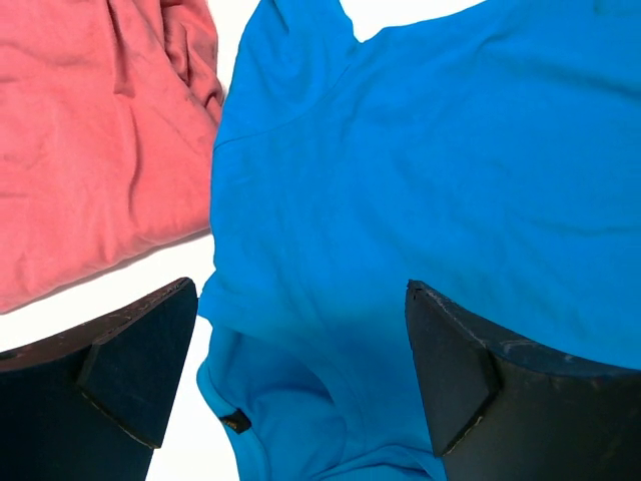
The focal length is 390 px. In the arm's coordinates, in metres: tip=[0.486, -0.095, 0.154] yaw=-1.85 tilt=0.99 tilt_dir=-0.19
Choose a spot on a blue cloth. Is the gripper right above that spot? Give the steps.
Blue cloth: pixel (455, 152)
Spot straight below the gripper: (333, 286)
Offset right in the picture ≈ 0.087 m
Offset up in the picture ≈ 0.093 m
Picture right, in the arm's axes = (cos(yaw), sin(yaw)) = (cos(-1.85), sin(-1.85)) = (-0.276, -0.961)
Picture up, in the arm's axes = (-sin(yaw), cos(yaw)) = (0.961, -0.276)
Move = offset right × picture right + offset up × picture up = 0.087 × (-0.276, -0.961) + 0.093 × (0.961, -0.276) = (0.065, -0.109) m
New position = tip + move = (0.486, -0.095) + (0.065, -0.109) = (0.551, -0.204) m
Distance to move = √(0.065² + (-0.109)²) = 0.127 m
Lined up (within 0.02 m)? 0.127 ≥ 0.02, so no
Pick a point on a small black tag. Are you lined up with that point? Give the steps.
Small black tag: pixel (236, 421)
Spot straight below the gripper: (333, 286)
Offset right in the picture ≈ -0.066 m
Offset up in the picture ≈ -0.092 m
Picture right, in the arm's axes = (cos(yaw), sin(yaw)) = (cos(-1.85), sin(-1.85)) = (-0.276, -0.961)
Picture up, in the arm's axes = (-sin(yaw), cos(yaw)) = (0.961, -0.276)
Move = offset right × picture right + offset up × picture up = -0.066 × (-0.276, -0.961) + (-0.092) × (0.961, -0.276) = (-0.070, 0.089) m
New position = tip + move = (0.486, -0.095) + (-0.070, 0.089) = (0.416, -0.006) m
Distance to move = √((-0.070)² + 0.089²) = 0.113 m
Lined up (within 0.02 m)? 0.113 ≥ 0.02, so no
